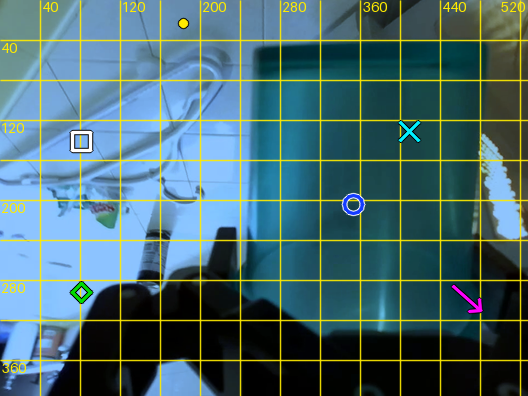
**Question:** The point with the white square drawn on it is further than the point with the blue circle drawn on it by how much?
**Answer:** 15.2 inches

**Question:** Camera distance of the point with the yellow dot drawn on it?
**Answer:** 14.4 inches

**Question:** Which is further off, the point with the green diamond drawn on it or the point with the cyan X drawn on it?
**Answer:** the point with the green diamond drawn on it

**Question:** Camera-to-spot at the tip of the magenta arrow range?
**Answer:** 5.3 inches

